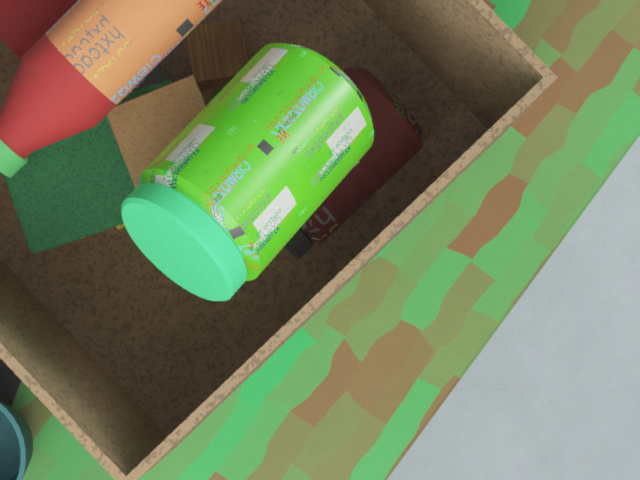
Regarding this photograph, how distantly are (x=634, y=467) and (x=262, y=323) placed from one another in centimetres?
97.0

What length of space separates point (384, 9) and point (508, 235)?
0.553 ft

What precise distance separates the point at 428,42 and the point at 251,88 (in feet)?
0.610

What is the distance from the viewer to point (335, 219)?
0.879 metres

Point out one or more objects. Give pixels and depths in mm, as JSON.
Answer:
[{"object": "jar", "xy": [249, 170], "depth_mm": 702}]

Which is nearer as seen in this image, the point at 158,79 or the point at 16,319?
the point at 16,319

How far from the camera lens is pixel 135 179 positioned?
79.0 cm

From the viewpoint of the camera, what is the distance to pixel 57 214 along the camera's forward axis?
32.40 inches

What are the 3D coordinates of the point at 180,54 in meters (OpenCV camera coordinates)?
(-0.092, -0.122, 0.938)

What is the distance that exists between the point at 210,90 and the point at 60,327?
18.3cm

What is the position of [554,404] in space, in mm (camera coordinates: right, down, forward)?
(292, 205, 1772)

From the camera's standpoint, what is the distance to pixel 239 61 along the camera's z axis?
2.957 ft

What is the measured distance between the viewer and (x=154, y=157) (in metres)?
0.793

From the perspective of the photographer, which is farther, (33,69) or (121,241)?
(121,241)

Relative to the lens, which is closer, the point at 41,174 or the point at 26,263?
the point at 41,174

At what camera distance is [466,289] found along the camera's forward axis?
93.2 centimetres

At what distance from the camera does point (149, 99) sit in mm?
806

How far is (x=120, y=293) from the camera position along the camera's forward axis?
0.929 m
